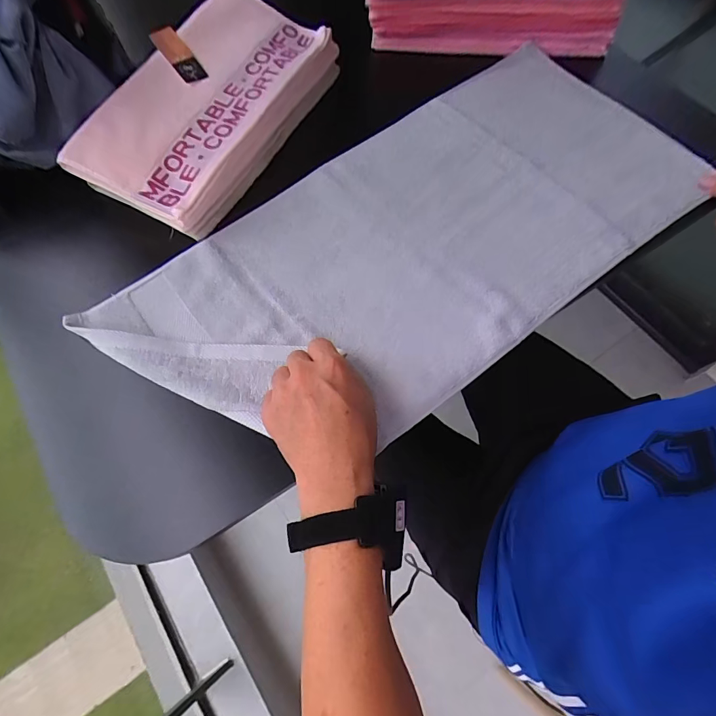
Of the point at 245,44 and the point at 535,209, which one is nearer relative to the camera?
the point at 535,209

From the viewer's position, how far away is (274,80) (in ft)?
1.721

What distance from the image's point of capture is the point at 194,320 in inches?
17.42

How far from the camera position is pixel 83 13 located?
49.8cm

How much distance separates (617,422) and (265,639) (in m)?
0.924

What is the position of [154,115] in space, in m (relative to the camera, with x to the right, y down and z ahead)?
(-0.241, -0.285, 0.486)

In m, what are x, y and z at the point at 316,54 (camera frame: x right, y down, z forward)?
(-0.056, -0.407, 0.557)

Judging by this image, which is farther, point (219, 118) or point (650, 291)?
point (650, 291)

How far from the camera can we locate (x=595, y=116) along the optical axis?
57.3cm

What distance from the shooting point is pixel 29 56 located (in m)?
0.442

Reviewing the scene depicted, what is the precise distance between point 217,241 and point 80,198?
0.236 meters

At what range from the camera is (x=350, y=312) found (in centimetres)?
44.0

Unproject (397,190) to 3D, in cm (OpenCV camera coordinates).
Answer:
(5.0, -21.2, 52.0)

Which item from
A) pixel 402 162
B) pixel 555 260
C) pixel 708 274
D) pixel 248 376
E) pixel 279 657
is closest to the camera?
pixel 248 376

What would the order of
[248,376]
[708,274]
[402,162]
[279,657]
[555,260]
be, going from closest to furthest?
[248,376]
[555,260]
[402,162]
[279,657]
[708,274]

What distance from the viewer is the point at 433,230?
0.487 m

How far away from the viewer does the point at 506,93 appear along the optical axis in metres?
0.584

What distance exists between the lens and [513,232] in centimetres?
48.1

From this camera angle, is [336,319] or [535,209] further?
[535,209]

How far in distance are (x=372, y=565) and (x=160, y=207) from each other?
1.408 feet

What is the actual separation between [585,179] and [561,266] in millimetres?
142

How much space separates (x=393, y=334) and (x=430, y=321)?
0.043 metres

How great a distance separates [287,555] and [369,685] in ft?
2.867
